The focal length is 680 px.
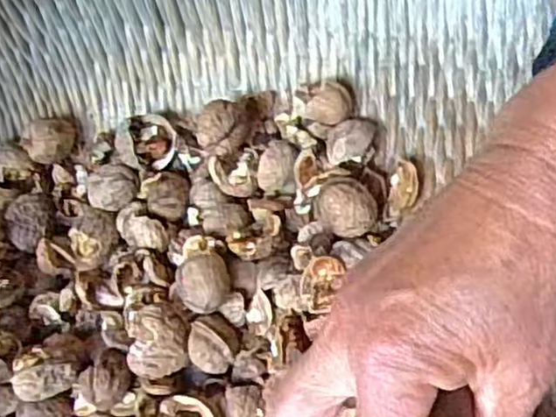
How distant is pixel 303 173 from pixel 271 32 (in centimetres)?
8.9

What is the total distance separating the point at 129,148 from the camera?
42.5 centimetres

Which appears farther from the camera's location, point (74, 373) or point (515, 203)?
point (74, 373)

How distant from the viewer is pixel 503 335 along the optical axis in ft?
0.684

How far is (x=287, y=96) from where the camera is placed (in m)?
0.416

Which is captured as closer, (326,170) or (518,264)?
(518,264)

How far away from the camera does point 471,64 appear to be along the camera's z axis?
1.242ft

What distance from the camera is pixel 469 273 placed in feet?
0.690

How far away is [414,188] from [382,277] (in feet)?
0.504

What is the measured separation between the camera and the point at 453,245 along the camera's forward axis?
0.711 feet

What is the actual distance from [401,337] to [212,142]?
0.681 feet

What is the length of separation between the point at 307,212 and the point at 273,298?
2.05 inches

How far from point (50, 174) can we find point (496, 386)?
1.137ft

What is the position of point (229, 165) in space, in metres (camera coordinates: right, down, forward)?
(-0.028, -0.025, 0.401)

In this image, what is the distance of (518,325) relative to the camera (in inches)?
8.24

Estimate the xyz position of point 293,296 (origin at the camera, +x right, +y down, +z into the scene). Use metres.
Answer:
(0.008, 0.047, 0.363)

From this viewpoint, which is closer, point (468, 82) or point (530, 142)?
point (530, 142)

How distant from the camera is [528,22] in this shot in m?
0.366

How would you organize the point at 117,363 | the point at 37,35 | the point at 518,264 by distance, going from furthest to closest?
1. the point at 37,35
2. the point at 117,363
3. the point at 518,264

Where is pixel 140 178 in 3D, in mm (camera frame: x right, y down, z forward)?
(-87, -19, 431)

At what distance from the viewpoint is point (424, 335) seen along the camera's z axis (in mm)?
210

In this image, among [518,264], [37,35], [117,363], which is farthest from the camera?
[37,35]

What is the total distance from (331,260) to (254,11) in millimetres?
156
